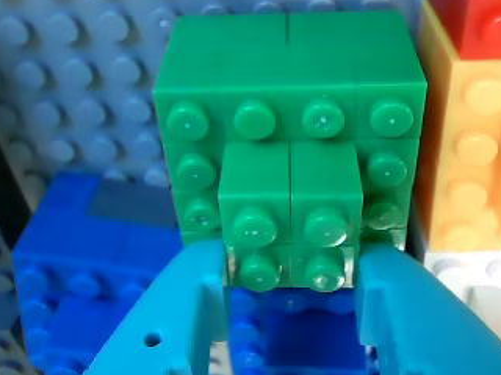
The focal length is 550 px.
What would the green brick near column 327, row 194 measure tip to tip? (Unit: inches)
0.5 inches
